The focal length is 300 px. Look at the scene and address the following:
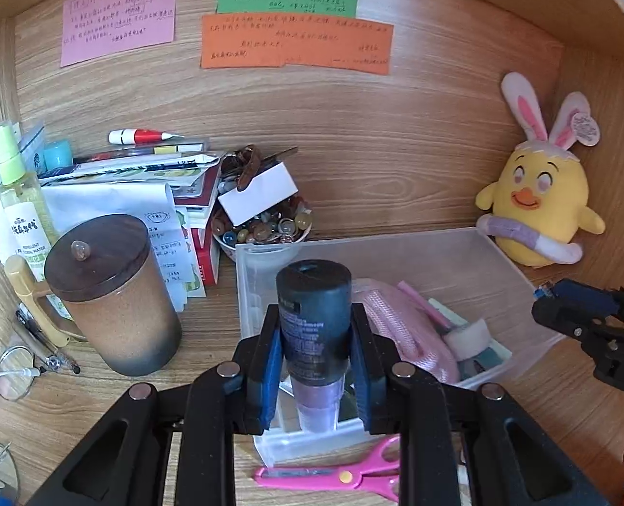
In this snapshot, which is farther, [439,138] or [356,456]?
[439,138]

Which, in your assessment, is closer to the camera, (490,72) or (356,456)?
(356,456)

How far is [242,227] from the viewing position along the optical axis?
11.57 inches

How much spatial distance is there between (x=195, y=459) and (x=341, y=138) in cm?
34.4

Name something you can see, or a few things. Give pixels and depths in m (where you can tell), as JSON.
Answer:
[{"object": "clear plastic bin", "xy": [501, 251]}, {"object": "dark tube", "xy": [313, 313], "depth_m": 0.094}]

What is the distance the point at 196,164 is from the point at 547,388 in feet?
1.300

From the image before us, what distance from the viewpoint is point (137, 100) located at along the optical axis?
10.02 inches

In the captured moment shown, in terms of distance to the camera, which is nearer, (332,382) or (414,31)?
(332,382)

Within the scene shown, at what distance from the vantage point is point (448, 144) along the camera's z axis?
363 mm

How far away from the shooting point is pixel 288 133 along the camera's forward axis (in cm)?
31.9

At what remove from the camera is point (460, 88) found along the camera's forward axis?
0.311m

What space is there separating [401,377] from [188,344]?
23.0 cm

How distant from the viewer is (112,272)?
0.156m

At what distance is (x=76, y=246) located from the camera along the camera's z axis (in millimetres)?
152

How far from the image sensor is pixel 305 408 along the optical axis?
0.114 metres

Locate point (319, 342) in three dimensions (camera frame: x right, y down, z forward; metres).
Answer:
(0.002, 0.030, 0.098)

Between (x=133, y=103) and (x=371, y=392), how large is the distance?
34.7 cm

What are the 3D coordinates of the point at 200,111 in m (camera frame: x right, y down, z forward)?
(-0.123, -0.153, 0.282)
